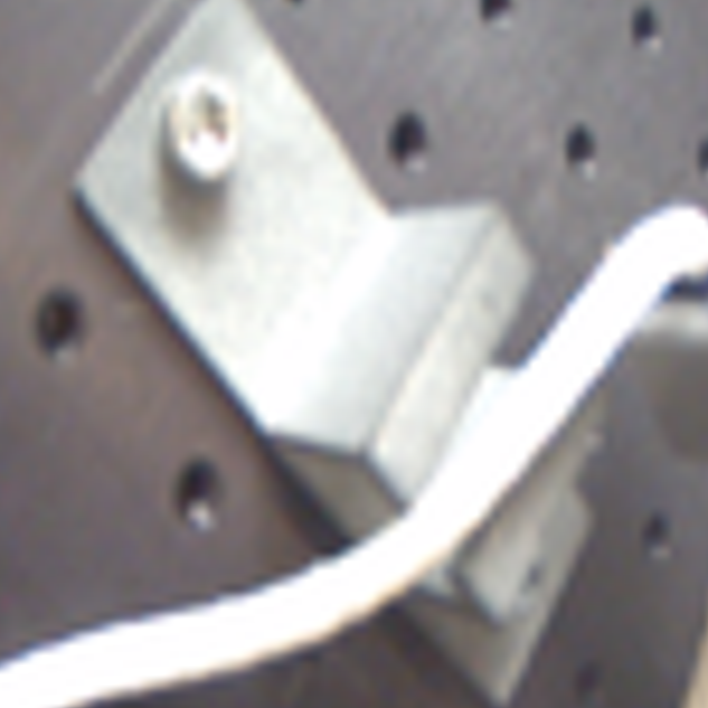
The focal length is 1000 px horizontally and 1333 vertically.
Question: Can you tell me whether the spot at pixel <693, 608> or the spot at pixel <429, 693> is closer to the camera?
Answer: spot at pixel <429, 693>

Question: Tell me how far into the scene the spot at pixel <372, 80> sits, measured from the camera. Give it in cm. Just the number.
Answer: 14.0

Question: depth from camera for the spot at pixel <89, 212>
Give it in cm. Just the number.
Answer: 11.9

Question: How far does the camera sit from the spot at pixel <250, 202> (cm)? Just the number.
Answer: 12.8

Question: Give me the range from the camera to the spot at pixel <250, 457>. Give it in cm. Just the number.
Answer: 13.2

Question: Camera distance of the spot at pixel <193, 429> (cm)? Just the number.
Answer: 12.8

